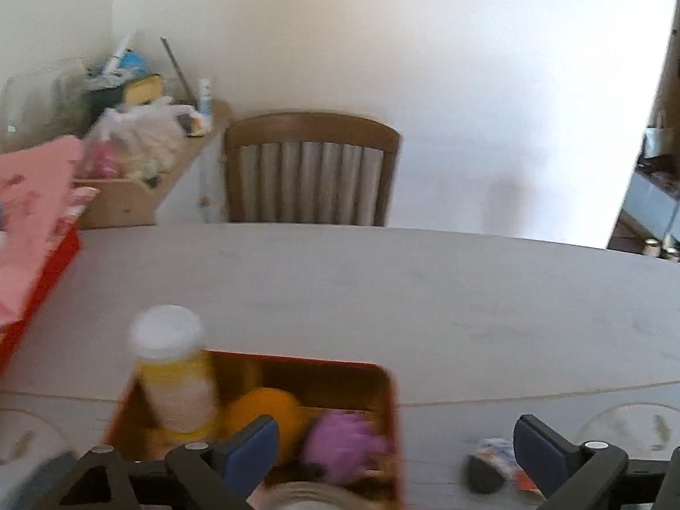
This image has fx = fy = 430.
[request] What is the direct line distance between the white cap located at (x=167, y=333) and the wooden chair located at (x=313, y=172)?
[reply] Roughly 0.95 metres.
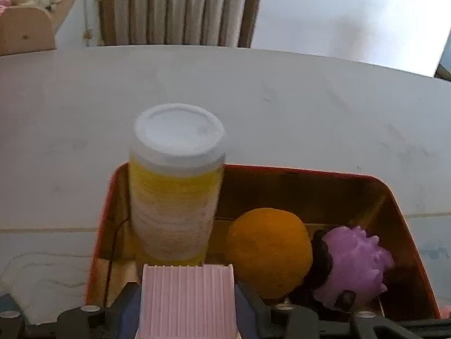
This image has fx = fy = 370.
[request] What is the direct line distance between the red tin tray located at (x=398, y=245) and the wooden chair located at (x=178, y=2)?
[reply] Roughly 0.96 metres.
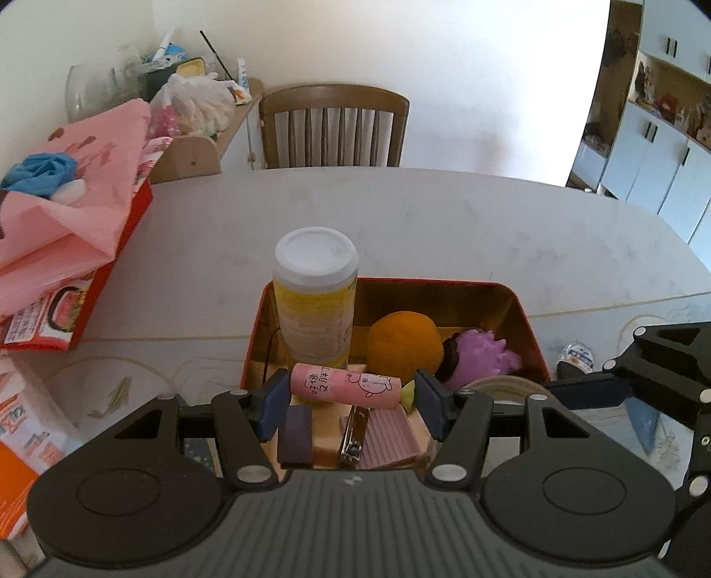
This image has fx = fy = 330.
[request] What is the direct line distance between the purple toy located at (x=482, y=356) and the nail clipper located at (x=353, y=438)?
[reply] Roughly 0.10 metres.
